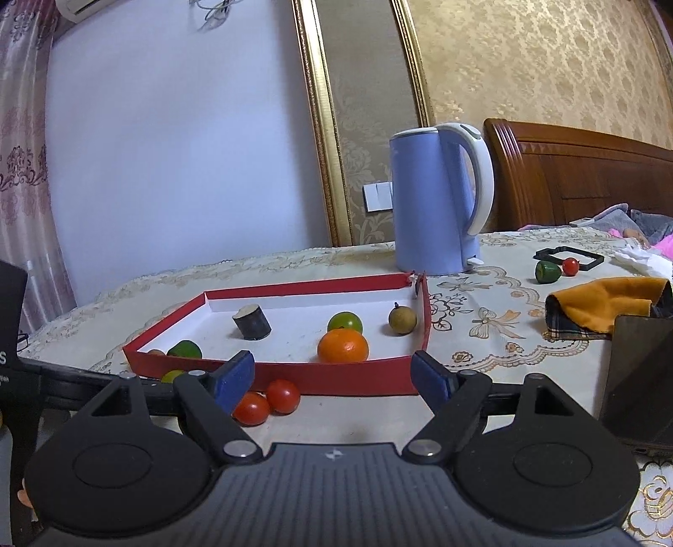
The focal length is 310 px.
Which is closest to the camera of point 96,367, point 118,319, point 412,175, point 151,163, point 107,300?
point 96,367

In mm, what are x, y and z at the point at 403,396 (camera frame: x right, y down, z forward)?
(51, 85, 218)

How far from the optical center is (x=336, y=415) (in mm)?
212

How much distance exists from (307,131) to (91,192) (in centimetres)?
92.7

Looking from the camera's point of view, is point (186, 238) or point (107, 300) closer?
point (107, 300)

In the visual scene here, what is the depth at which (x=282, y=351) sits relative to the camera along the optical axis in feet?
1.02

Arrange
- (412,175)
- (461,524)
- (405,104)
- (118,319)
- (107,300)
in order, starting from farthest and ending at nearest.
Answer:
(405,104)
(107,300)
(118,319)
(412,175)
(461,524)

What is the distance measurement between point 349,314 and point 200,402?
238 mm

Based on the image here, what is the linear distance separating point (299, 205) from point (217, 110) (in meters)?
0.47

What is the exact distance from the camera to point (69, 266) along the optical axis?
3.456 feet

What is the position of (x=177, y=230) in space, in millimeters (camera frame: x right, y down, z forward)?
(-578, -186, 1056)

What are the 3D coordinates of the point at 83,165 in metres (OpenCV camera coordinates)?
(-1.048, -0.485, 0.945)

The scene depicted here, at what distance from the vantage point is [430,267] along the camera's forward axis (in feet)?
1.53

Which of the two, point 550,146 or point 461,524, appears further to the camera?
point 550,146

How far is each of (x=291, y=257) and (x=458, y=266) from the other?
0.40 meters

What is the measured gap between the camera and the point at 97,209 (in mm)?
1004

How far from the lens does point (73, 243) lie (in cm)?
102.8

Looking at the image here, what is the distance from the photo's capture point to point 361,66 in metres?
0.86

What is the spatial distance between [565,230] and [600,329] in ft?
1.73

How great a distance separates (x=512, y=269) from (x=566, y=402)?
1.397 ft

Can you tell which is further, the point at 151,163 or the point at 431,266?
the point at 151,163

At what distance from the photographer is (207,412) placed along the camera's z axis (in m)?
0.07

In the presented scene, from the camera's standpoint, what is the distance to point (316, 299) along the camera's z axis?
0.41m
